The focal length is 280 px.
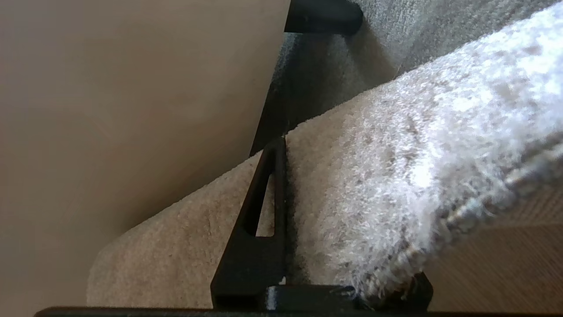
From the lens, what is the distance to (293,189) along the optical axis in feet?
0.373
